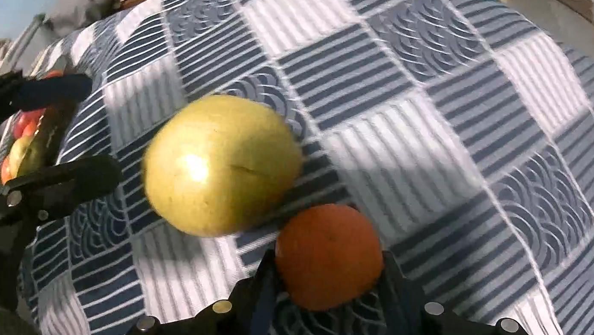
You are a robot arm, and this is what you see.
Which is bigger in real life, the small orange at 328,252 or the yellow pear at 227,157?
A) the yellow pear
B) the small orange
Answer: A
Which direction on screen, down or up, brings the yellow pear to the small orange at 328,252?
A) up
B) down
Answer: B
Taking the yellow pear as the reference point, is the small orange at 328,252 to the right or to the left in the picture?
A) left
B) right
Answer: B
